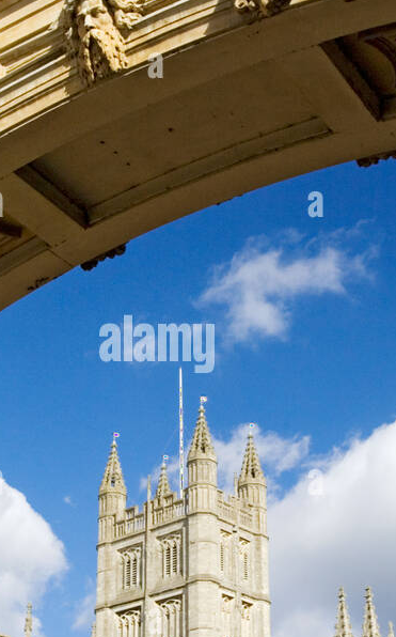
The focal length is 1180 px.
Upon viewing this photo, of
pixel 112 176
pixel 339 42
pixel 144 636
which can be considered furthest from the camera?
pixel 144 636

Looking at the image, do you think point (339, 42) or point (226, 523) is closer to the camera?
point (339, 42)

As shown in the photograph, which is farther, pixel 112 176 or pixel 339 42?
pixel 112 176

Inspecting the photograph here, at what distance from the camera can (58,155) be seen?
8.66 metres

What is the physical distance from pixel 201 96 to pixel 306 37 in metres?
1.04

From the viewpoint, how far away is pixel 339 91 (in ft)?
25.2

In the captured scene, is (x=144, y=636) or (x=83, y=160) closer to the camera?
(x=83, y=160)

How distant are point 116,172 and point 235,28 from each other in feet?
6.14

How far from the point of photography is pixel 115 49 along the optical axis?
25.4 ft

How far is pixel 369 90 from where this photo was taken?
783 centimetres

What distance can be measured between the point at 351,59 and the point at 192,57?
1.01 metres

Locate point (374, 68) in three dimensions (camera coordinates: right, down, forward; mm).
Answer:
(1127, -1593, 7768)

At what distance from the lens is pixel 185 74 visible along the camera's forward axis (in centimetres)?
764

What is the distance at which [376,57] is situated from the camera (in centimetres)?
766

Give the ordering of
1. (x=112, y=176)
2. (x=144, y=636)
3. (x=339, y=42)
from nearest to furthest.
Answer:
(x=339, y=42), (x=112, y=176), (x=144, y=636)

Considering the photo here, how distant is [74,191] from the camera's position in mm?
9045

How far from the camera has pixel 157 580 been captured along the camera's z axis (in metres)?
77.3

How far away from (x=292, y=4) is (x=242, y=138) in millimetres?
1537

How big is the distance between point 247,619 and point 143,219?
235 feet

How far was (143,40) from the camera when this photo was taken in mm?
7752

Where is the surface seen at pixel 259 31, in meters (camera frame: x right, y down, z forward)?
(0.37, -1.70, 7.20)

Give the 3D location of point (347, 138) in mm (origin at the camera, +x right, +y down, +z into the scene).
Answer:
(1003, -1205, 8110)
